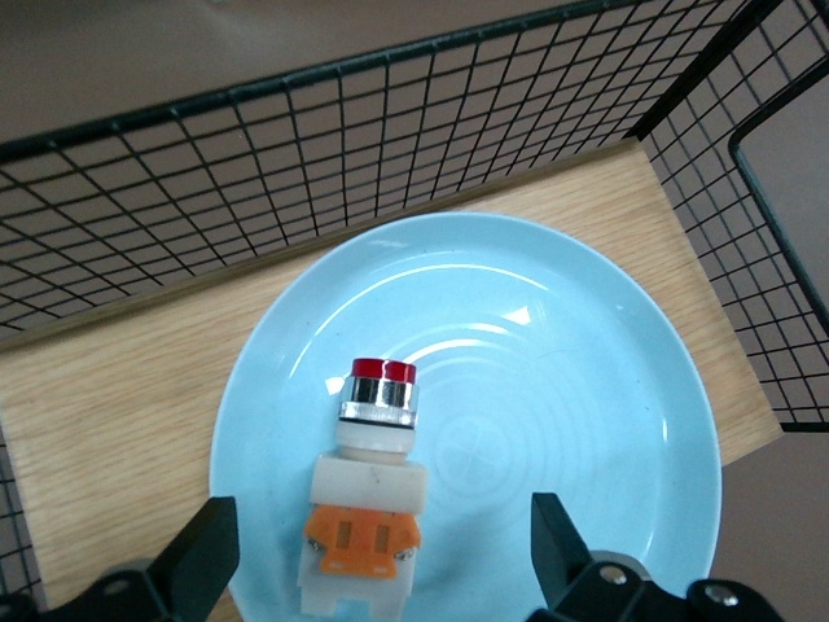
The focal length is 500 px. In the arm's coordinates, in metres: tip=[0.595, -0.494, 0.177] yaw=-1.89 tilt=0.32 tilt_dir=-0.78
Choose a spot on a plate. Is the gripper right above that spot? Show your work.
Plate: at (560, 382)
Spot straight below the gripper: (385, 503)
Offset right in the picture: about 0.077 m
Offset up in the picture: about 0.042 m
Picture right, in the arm's axes = (cos(yaw), sin(yaw)) = (cos(-1.89), sin(-1.89)) = (-0.314, -0.949)
Picture up, in the arm's axes = (-sin(yaw), cos(yaw)) = (0.949, -0.314)
Move = offset right * picture right + offset up * picture up = 0.077 * (-0.314, -0.949) + 0.042 * (0.949, -0.314) = (0.016, -0.086) m
New position = tip + move = (0.595, -0.494) + (0.016, -0.086) = (0.611, -0.580) m
Length of the move = sqrt(0.016^2 + (-0.086)^2) = 0.087 m
Lined up (within 0.02 m)? 0.087 >= 0.02, so no
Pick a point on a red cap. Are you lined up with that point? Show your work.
Red cap: at (367, 368)
Spot straight below the gripper: (385, 503)
Offset right in the picture: about -0.006 m
Offset up in the picture: about 0.047 m
Picture right, in the arm's axes = (cos(yaw), sin(yaw)) = (cos(-1.89), sin(-1.89)) = (-0.314, -0.949)
Picture up, in the arm's axes = (-sin(yaw), cos(yaw)) = (0.949, -0.314)
Move = offset right * picture right + offset up * picture up = -0.006 * (-0.314, -0.949) + 0.047 * (0.949, -0.314) = (0.046, -0.009) m
New position = tip + move = (0.595, -0.494) + (0.046, -0.009) = (0.641, -0.503) m
Length of the move = sqrt(0.046^2 + (-0.009)^2) = 0.047 m
Lined up (within 0.02 m)? 0.047 >= 0.02, so no
